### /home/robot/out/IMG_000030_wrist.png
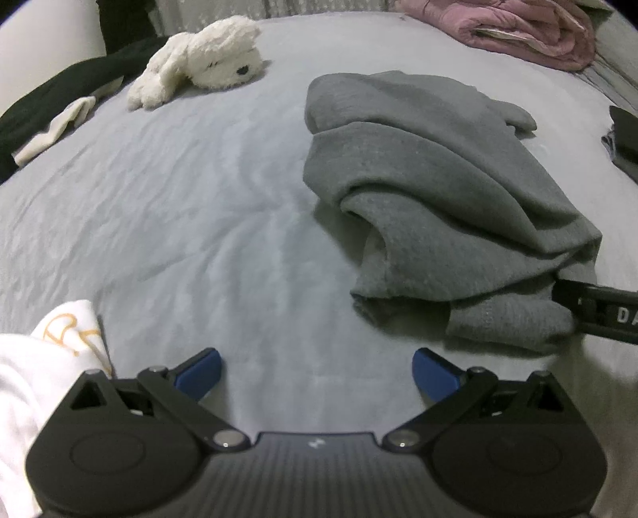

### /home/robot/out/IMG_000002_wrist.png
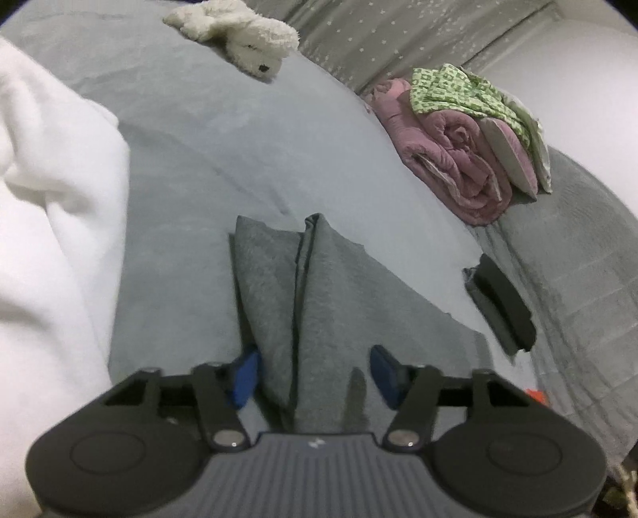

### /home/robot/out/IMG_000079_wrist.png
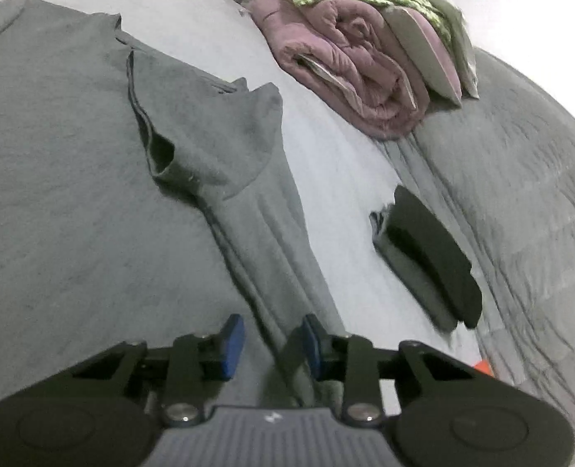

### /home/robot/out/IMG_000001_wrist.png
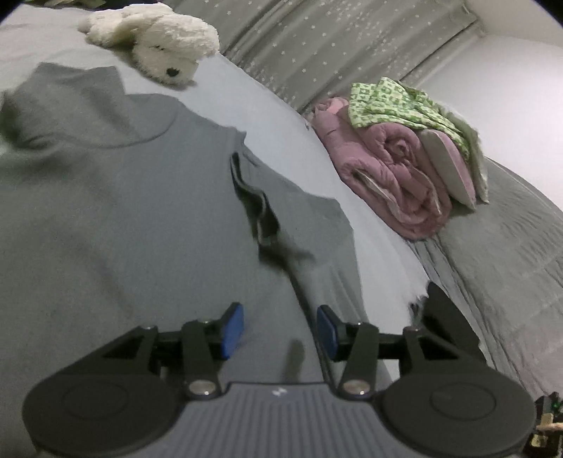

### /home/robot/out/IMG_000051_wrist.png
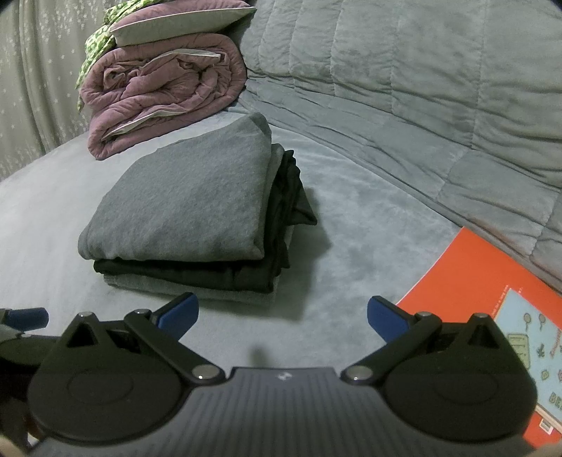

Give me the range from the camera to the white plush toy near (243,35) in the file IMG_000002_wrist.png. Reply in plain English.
36.6 centimeters from the camera.
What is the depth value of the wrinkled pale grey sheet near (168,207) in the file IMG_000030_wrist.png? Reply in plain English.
Approximately 21.3 centimeters.
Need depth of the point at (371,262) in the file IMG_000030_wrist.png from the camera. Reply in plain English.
Roughly 14.6 centimeters from the viewpoint.
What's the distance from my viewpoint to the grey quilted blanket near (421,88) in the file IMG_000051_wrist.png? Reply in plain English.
The grey quilted blanket near (421,88) in the file IMG_000051_wrist.png sits about 27.7 centimeters away.
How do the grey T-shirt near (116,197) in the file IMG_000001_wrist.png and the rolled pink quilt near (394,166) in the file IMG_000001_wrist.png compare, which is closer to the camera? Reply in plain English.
I'd say the grey T-shirt.
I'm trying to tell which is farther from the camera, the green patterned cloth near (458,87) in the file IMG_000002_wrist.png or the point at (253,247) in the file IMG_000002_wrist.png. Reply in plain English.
The green patterned cloth near (458,87) in the file IMG_000002_wrist.png.
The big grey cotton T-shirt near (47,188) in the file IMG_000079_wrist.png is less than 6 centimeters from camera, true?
No
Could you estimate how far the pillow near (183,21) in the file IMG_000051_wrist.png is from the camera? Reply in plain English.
Close to 48.7 centimeters.
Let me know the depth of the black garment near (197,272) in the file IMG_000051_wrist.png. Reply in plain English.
18.5 centimeters.
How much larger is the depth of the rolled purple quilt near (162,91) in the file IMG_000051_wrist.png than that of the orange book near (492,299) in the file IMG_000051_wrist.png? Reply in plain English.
42.1 centimeters behind.
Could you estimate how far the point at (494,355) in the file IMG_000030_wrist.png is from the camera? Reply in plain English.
Roughly 13.3 centimeters.
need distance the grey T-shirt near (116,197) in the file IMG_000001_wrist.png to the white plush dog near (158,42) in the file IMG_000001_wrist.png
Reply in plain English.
Somewhere around 29.8 centimeters.
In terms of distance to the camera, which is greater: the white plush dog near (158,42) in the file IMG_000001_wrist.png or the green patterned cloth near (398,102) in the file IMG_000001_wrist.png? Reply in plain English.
The more distant is the green patterned cloth.
